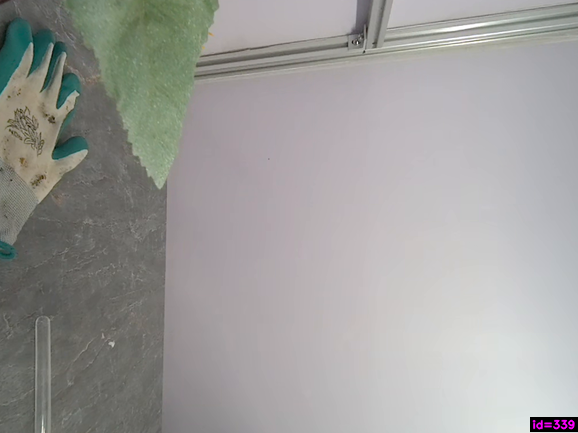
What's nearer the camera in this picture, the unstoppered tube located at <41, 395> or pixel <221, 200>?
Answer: the unstoppered tube located at <41, 395>
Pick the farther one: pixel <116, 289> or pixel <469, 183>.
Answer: pixel <469, 183>
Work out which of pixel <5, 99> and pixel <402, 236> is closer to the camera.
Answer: pixel <5, 99>
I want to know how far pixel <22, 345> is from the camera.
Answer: 32.9 centimetres
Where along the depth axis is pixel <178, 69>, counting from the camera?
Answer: 15.0 centimetres
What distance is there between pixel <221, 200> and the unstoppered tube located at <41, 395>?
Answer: 46.4 centimetres
